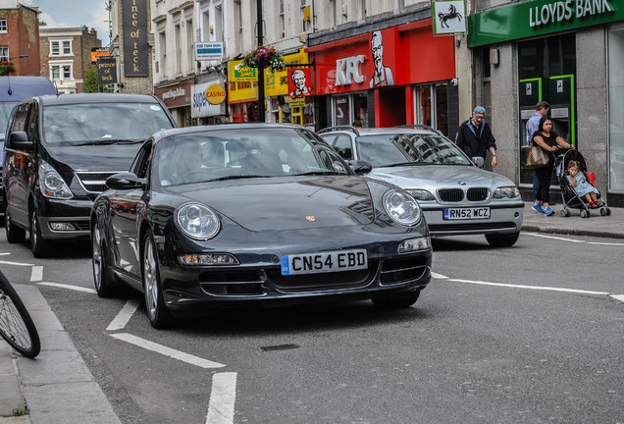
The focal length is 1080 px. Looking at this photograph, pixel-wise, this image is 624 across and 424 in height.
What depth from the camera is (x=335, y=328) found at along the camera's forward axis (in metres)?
7.07

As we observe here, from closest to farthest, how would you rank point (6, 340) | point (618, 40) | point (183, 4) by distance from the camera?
point (6, 340) < point (618, 40) < point (183, 4)

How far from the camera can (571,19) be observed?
1991cm

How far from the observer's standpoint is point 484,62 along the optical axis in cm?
2400

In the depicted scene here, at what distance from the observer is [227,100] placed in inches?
1697

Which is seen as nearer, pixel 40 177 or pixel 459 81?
pixel 40 177

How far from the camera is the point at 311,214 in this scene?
23.1 feet

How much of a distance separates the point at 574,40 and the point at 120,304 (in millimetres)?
13775

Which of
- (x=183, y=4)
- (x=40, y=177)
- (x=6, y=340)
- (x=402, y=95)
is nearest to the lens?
(x=6, y=340)

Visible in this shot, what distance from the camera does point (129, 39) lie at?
198 ft

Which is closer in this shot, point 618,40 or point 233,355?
point 233,355

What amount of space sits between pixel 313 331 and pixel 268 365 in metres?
1.07

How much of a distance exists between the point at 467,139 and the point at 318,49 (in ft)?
48.6

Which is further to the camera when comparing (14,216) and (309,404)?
(14,216)

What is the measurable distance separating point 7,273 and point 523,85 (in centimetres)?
1355

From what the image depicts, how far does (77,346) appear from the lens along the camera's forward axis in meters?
6.84

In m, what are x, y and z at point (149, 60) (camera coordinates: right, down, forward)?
(-9.22, -8.61, 61.47)

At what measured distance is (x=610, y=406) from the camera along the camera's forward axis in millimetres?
4711

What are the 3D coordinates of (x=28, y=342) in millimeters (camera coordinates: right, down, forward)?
(-1585, 728, 6059)

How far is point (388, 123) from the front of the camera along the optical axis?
2905 centimetres

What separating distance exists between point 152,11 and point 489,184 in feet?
148

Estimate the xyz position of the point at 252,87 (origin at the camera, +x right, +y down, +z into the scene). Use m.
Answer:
(-2.16, -4.52, 39.44)

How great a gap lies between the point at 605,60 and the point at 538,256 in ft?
29.0
